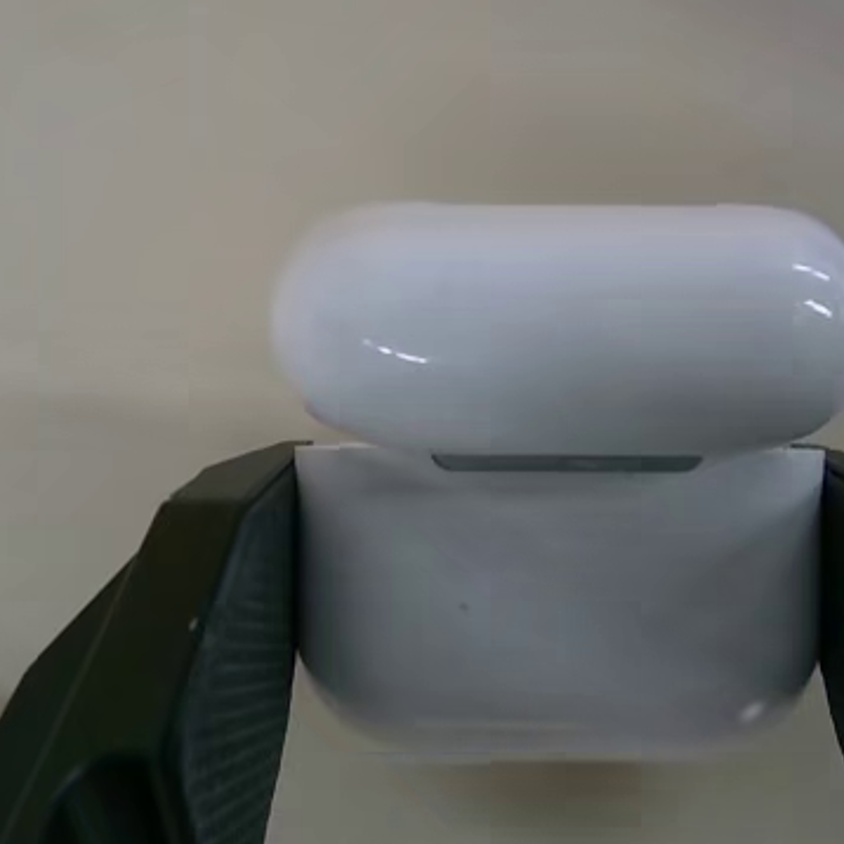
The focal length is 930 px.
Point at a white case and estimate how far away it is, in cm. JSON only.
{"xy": [566, 319], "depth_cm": 7.1}
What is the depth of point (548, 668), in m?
0.083
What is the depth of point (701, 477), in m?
0.082
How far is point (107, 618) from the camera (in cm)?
6.6
